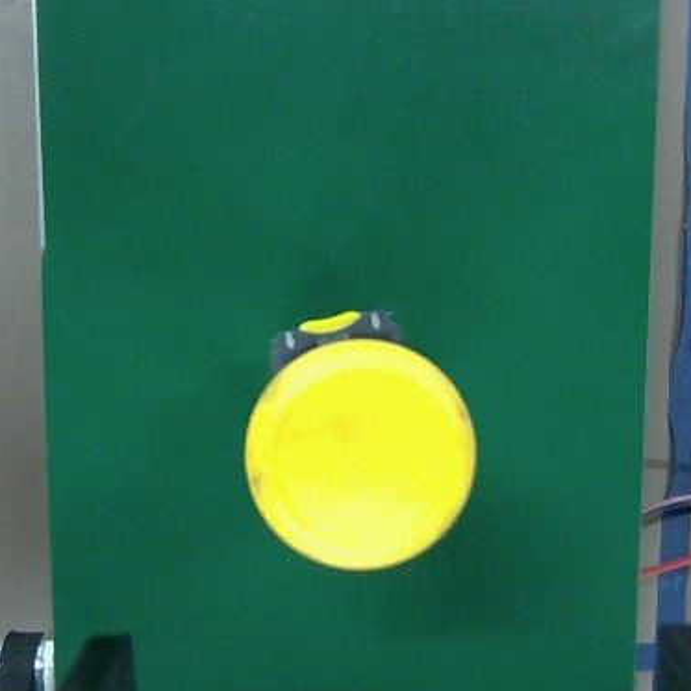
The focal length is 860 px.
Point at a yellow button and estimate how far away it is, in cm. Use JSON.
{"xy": [362, 432], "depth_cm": 15.6}
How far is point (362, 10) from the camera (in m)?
0.20
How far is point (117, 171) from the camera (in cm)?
20.7
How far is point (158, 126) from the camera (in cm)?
20.6
